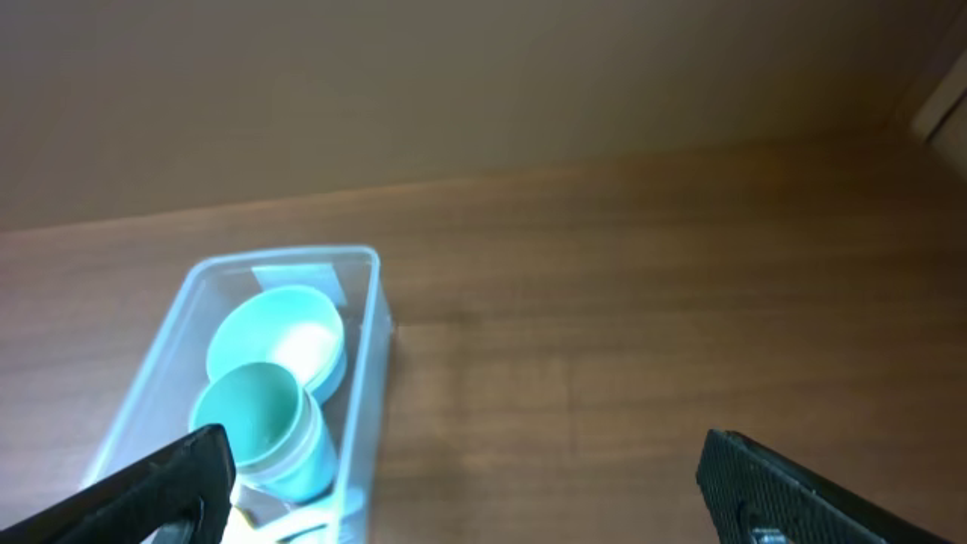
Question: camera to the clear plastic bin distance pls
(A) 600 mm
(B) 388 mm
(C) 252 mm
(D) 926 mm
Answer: B

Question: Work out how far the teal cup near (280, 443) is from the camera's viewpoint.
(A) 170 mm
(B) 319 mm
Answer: B

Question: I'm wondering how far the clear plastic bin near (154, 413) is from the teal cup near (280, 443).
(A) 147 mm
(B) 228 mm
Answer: A

